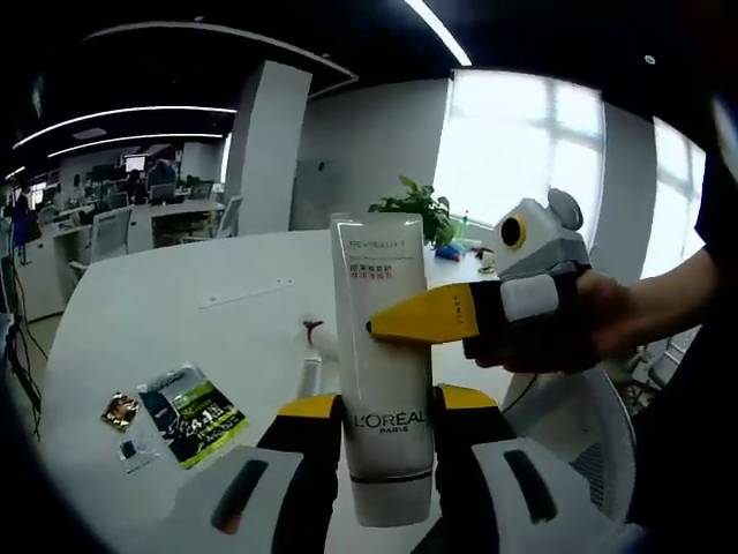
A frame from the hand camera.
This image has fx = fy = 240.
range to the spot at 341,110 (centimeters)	301
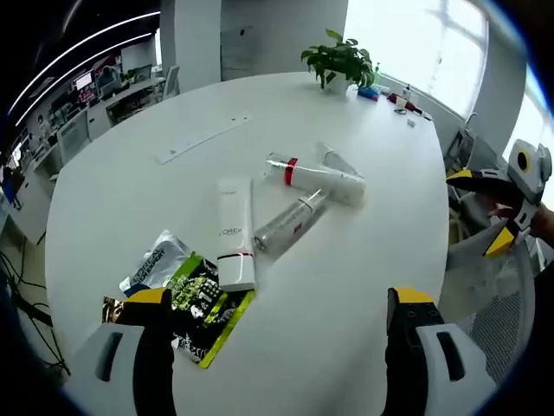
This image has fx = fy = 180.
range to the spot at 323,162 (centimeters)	35
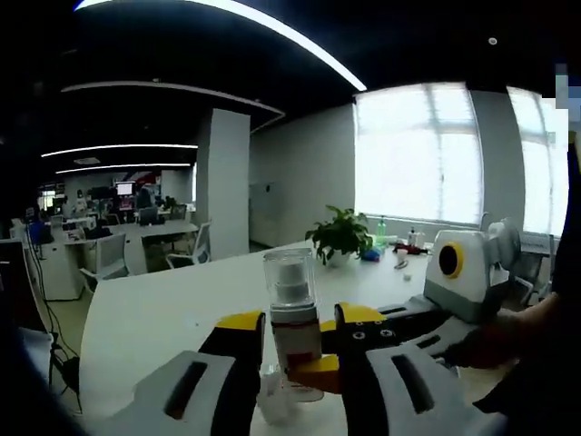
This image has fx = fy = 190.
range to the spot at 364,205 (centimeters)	257
